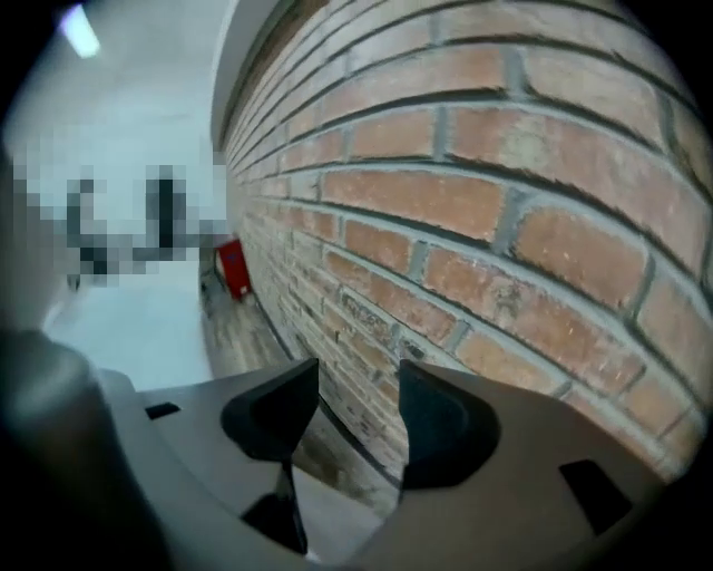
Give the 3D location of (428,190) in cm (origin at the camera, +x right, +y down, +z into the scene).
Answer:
(6.6, -8.4, 13.6)

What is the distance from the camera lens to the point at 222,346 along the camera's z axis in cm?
96.8

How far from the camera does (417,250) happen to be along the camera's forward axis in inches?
6.56

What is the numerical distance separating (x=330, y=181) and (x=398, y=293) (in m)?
0.190

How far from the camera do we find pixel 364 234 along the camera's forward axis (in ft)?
0.702

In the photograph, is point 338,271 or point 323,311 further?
point 323,311

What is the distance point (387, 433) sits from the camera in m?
0.356

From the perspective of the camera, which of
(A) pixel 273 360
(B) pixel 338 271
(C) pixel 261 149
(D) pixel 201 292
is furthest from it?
(D) pixel 201 292

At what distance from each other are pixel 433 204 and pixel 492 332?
13.2 cm

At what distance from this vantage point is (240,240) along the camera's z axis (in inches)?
47.85

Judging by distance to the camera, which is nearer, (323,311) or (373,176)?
(373,176)

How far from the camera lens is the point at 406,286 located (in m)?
0.191

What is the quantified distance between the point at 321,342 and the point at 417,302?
35.5 cm

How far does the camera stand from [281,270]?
1.734ft

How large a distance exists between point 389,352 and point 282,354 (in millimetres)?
1009

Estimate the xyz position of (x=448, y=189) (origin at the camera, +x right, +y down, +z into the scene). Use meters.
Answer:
(0.079, -0.080, 0.123)

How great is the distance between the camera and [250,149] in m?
0.481
